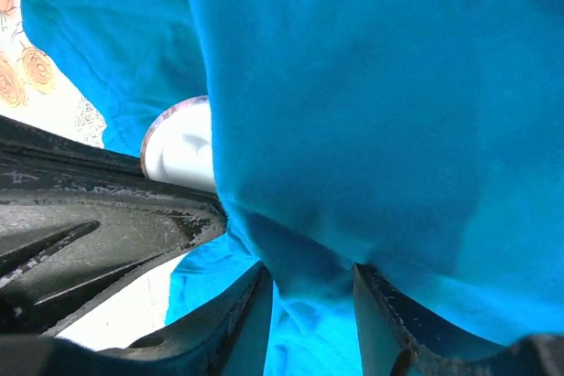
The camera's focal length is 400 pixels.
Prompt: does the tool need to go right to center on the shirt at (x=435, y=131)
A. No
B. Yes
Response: B. Yes

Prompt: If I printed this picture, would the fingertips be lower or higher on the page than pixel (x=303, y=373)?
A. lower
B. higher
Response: B. higher

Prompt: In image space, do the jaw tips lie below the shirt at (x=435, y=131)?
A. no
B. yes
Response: B. yes

